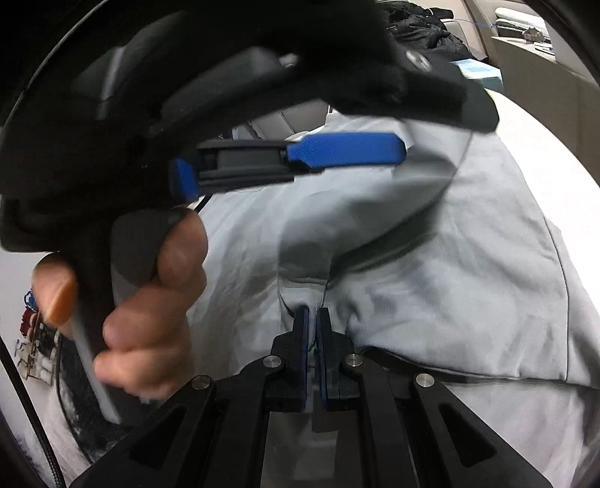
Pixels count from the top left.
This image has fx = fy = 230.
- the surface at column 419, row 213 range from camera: 0.142 m.
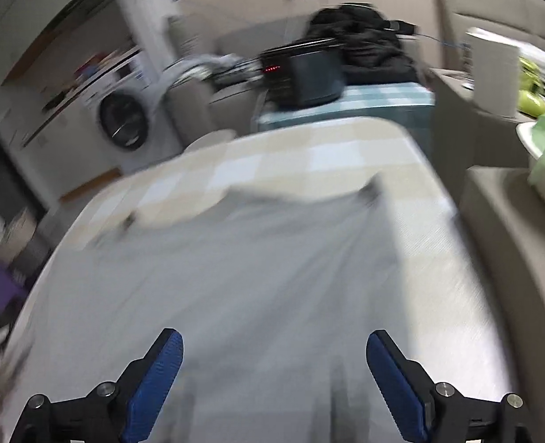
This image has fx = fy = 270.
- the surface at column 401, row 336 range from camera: 0.163 m.
